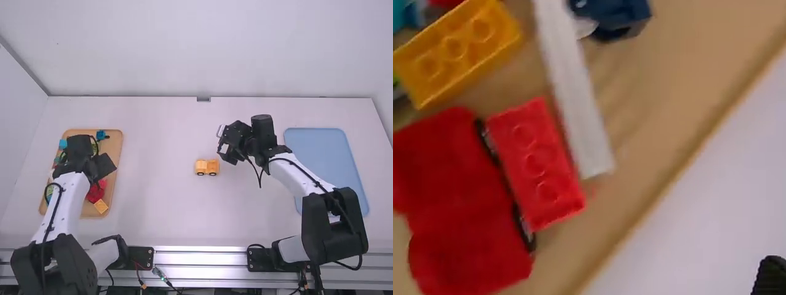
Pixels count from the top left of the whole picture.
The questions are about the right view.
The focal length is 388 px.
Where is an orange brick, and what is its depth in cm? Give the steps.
Pixel: (457, 48)
Edge pixels: (405, 88), (509, 14)
Size in the image = sqrt((509 - 405)**2 + (88 - 14)**2) = 128 px
Actual size ~ 6.5 cm
Depth = focal length * actual size / size in the image = 388 * 6.5 / 128 = 19.7 cm
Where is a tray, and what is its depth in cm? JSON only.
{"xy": [680, 88], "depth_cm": 21.1}
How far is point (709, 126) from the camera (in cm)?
21.2
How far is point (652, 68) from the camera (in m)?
0.212
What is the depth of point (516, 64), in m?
0.215
